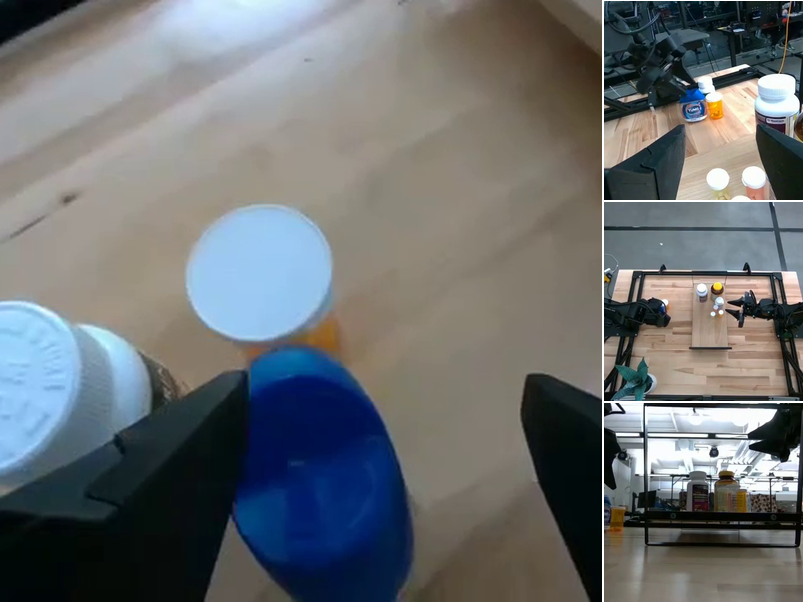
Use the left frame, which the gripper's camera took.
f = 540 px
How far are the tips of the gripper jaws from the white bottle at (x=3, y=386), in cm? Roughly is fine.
9 centimetres.
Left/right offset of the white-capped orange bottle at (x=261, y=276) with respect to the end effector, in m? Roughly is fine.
Left: 0.04 metres.
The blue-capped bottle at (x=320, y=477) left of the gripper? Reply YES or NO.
YES.
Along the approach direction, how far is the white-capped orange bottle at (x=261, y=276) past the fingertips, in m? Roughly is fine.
0.06 metres.
